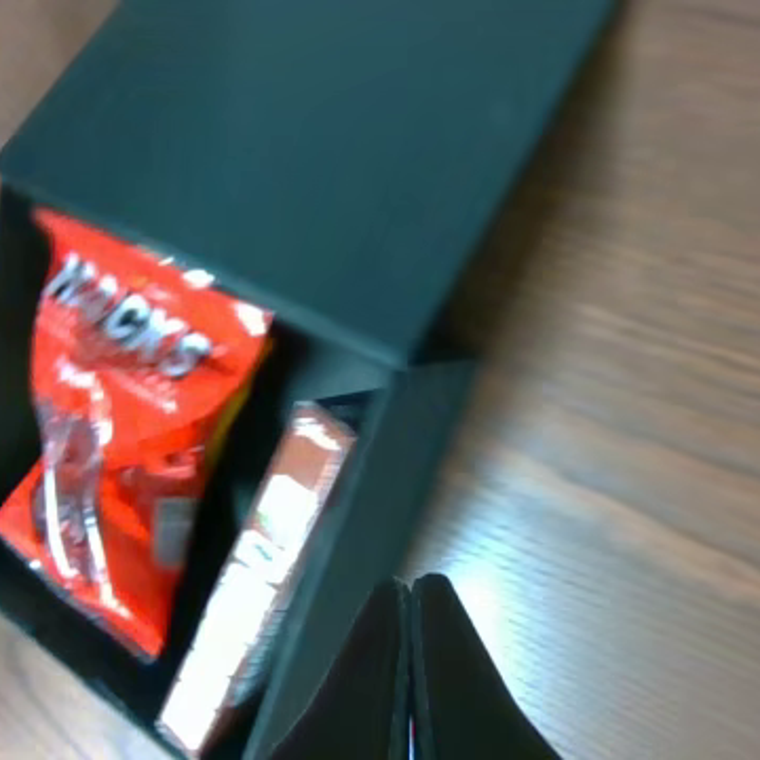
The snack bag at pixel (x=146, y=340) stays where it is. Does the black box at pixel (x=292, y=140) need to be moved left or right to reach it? Left.
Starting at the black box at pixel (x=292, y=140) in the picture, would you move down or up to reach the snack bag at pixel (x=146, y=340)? Down.
